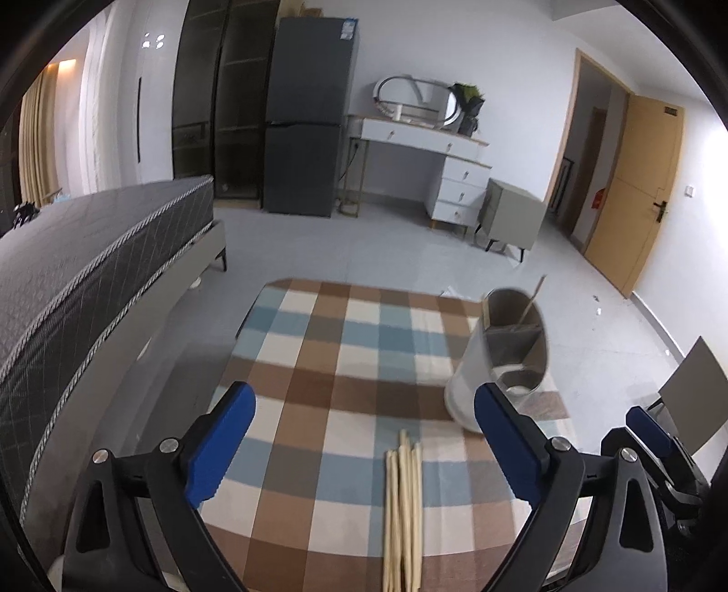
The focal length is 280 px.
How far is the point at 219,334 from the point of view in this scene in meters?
0.89

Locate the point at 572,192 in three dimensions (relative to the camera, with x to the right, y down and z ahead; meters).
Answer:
(3.071, -1.745, 3.013)

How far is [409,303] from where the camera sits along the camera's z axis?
0.58m

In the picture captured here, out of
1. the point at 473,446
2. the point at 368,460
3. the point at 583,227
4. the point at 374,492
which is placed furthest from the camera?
the point at 583,227

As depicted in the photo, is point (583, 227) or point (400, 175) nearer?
point (400, 175)

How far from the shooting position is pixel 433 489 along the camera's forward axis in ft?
0.93

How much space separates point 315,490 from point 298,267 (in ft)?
3.72

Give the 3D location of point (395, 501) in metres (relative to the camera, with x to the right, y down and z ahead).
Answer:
(0.036, 0.216, 0.265)

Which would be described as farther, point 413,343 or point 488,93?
point 488,93

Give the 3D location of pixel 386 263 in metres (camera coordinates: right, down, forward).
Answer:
(0.119, -0.247, 1.444)

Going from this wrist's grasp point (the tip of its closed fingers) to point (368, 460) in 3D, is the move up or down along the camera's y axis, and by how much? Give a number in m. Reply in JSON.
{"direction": "down", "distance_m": 0.147}

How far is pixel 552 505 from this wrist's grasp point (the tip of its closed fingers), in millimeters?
99

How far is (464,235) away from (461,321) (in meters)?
1.64

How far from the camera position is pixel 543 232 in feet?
8.60

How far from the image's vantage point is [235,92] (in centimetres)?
129.3

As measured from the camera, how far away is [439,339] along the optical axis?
50.1 cm

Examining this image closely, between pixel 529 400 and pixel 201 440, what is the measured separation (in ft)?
1.60

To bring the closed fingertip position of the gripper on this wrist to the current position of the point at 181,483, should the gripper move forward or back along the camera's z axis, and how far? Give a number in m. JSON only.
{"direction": "back", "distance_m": 0.078}

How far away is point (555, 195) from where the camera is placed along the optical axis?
3270mm

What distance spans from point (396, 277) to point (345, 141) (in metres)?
1.07

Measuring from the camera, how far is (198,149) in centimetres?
152.8

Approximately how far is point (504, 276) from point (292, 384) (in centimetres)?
155.4

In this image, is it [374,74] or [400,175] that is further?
[400,175]

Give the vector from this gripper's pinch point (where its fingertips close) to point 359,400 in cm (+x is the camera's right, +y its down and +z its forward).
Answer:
(-0.5, 8.9, 24.9)

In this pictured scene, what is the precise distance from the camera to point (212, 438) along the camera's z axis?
72mm

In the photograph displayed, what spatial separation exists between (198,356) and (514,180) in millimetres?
2515

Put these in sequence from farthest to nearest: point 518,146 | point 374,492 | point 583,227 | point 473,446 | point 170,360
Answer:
point 583,227, point 518,146, point 170,360, point 473,446, point 374,492
